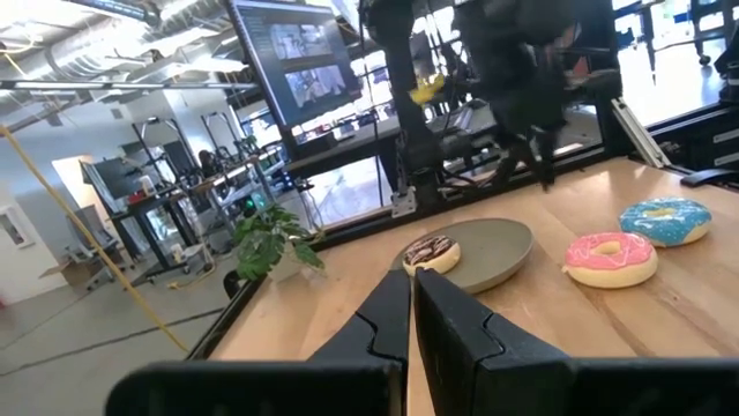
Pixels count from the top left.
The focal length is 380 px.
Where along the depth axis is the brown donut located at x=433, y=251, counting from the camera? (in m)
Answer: 0.527 m
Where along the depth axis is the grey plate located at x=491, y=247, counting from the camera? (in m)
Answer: 0.519 m
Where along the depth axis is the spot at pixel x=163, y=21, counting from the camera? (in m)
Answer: 3.829 m
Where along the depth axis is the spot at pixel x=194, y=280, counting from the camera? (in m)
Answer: 3.409 m
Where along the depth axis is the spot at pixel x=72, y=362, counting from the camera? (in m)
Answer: 2.674 m
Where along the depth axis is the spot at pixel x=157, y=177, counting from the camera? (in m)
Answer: 3.777 m
